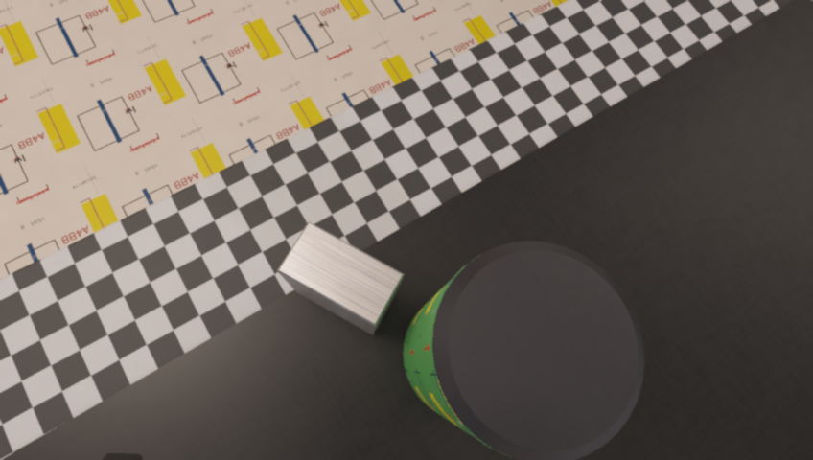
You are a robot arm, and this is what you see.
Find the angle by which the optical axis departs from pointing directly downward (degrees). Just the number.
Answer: 16
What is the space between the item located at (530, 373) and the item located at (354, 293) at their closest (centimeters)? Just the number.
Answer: 1.4
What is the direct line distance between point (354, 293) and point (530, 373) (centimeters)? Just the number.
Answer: 8.5
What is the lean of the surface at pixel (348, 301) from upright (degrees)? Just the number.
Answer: 90
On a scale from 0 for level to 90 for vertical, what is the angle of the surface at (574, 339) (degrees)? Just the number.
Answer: 0
